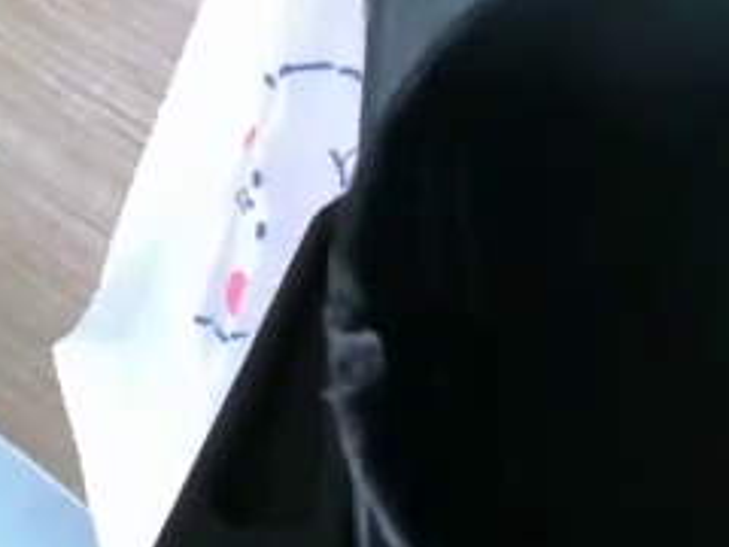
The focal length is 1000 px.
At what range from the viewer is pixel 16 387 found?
1.070ft

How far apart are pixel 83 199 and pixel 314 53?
0.418 ft

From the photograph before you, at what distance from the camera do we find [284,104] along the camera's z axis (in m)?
0.230

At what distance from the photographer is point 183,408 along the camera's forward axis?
0.714 feet

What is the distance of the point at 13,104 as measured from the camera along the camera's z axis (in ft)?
1.147

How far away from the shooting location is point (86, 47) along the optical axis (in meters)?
0.343

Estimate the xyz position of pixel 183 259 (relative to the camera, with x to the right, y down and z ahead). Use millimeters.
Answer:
(-38, -3, 218)

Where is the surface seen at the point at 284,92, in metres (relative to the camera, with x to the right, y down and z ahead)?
(-0.018, -0.042, 0.230)

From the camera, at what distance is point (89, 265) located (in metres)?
0.325

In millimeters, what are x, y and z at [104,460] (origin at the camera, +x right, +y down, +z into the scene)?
(-49, 36, 194)

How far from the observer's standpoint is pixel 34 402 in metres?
0.322

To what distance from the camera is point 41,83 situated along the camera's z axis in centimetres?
34.7

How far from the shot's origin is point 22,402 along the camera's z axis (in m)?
0.324
